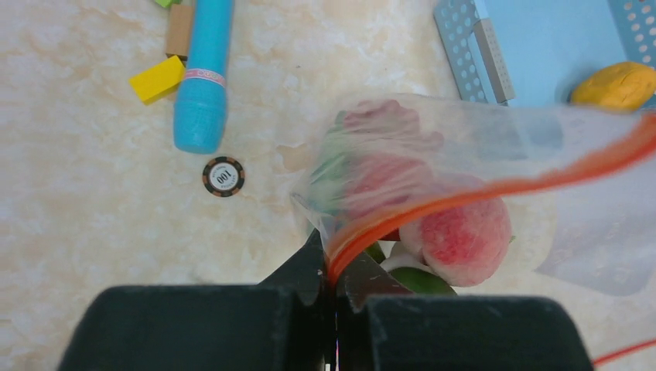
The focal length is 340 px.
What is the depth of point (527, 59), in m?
0.417
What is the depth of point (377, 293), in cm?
7.6
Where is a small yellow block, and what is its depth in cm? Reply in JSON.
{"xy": [155, 83], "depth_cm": 30.8}
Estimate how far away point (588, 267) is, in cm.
41.5
